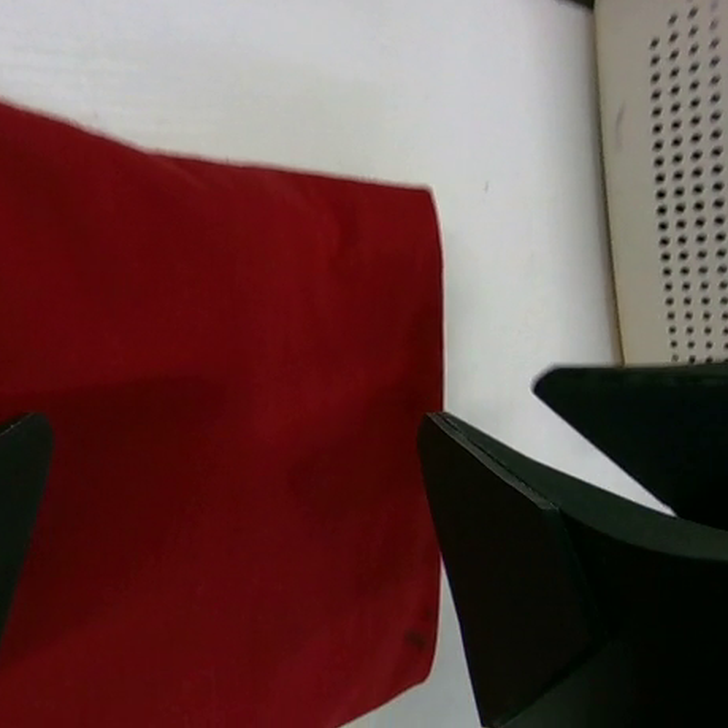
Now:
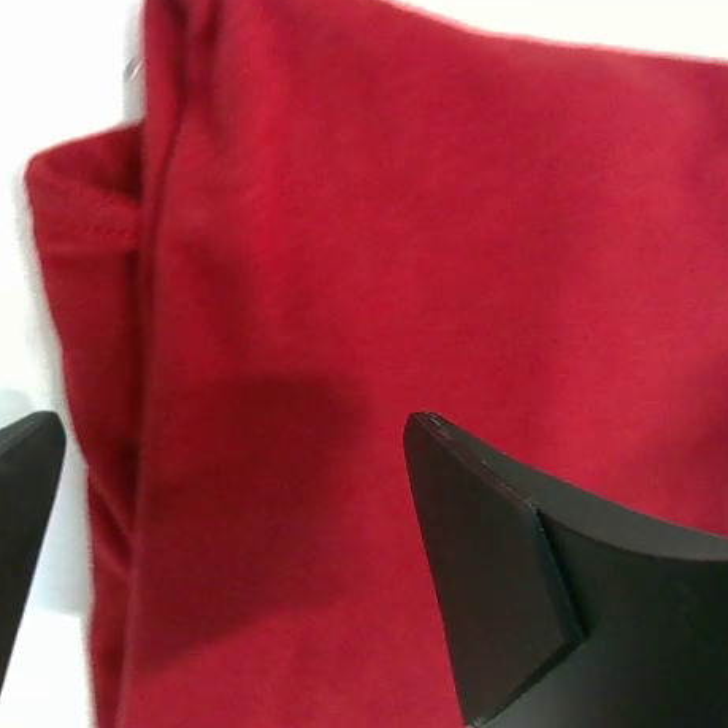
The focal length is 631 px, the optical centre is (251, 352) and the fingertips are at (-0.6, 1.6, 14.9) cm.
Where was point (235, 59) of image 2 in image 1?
out of view
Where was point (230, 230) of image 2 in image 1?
out of view
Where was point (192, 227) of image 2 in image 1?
out of view
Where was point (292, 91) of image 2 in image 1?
out of view
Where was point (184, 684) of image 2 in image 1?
out of view
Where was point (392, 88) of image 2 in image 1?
[80, 198]
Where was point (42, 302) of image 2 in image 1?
out of view
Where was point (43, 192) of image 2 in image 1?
out of view
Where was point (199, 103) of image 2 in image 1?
out of view
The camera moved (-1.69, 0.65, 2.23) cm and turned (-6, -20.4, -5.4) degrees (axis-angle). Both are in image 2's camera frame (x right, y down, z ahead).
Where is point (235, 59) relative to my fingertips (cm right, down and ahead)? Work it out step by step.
In image 1: out of view, so can't triangulate
Depth by eye ~ 15.1 cm
Right of the camera = (x - centre x) * depth / focal length = (235 - 251) * 15.1 / 631 = -0.4 cm
Down from the camera = (y - centre y) * depth / focal length = (59 - 352) * 15.1 / 631 = -7.0 cm
From the fingertips = (right, down, depth) - fingertips = (-0.4, -7.0, 15.1) - (-0.6, 1.6, 14.9) = (0.2, -8.6, 0.2) cm
Between the fingers? no
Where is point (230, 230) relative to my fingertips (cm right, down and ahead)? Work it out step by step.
In image 1: out of view, so can't triangulate
Depth by eye ~ 15.4 cm
Right of the camera = (x - centre x) * depth / focal length = (230 - 251) * 15.4 / 631 = -0.5 cm
Down from the camera = (y - centre y) * depth / focal length = (230 - 352) * 15.4 / 631 = -3.0 cm
From the fingertips = (right, down, depth) - fingertips = (-0.5, -3.0, 15.4) - (-0.6, 1.6, 14.9) = (0.1, -4.6, 0.5) cm
Between the fingers? no
